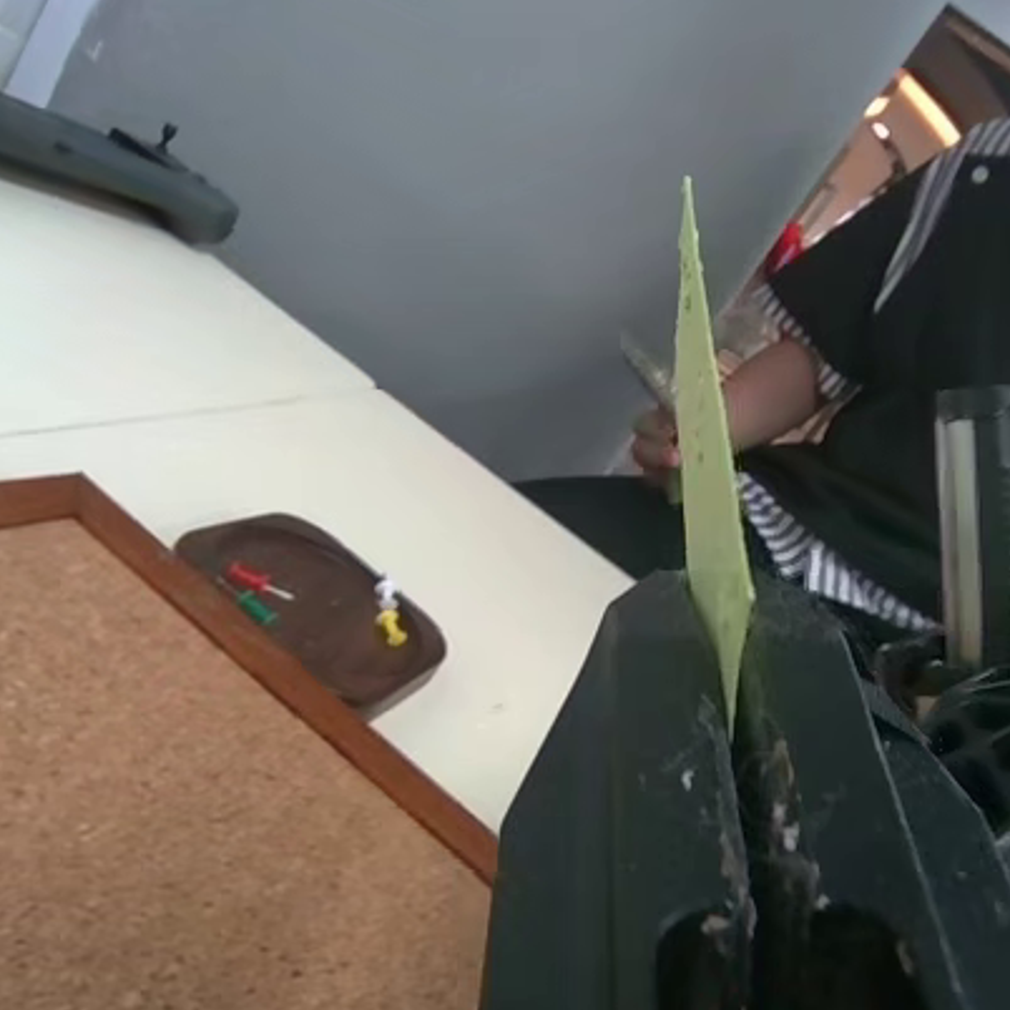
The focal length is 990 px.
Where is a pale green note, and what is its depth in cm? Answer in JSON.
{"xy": [727, 541], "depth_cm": 8.4}
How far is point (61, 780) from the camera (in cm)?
21.9
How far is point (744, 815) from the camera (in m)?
0.067
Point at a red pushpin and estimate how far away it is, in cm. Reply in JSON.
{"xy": [247, 579], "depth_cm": 33.8}
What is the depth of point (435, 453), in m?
0.654
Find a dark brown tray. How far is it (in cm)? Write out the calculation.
Position in the image: (330, 629)
Opposite edges: (235, 524), (417, 685)
Size in pixels = sqrt((417 - 235)**2 + (685 - 524)**2) = 243 px
True size ~ 9.1 cm
Distance from the camera = focal length * true size / size in pixels = 990 * 9.1 / 243 = 37.1 cm
